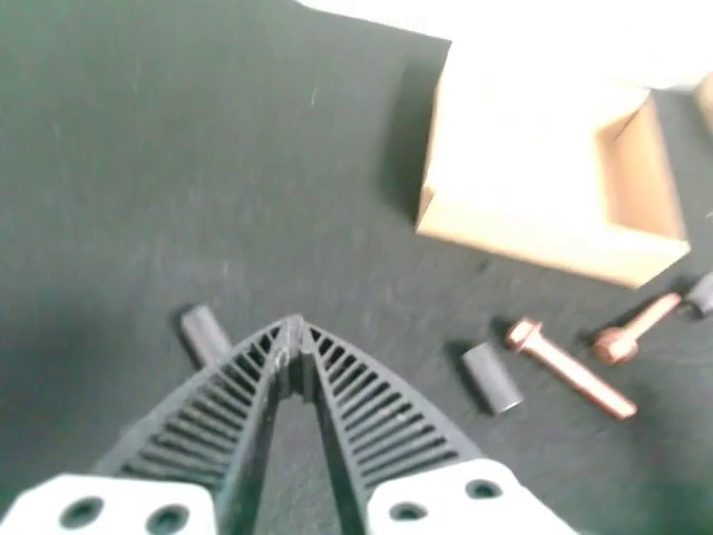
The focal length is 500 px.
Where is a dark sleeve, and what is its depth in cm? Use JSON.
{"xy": [203, 336], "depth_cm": 26.3}
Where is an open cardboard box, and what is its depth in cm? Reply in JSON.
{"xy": [546, 167], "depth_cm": 37.4}
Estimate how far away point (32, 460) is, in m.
0.218
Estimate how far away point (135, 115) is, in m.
0.341
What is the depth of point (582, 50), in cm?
42.6
